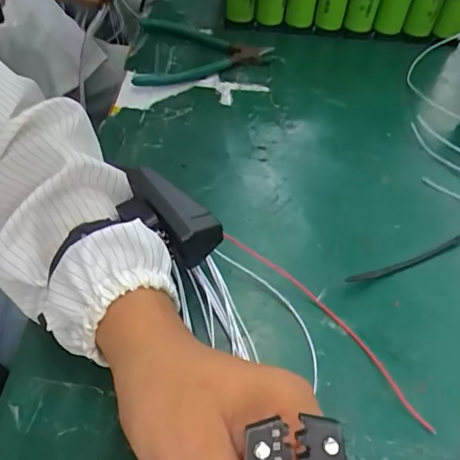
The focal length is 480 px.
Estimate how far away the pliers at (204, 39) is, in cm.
51.0
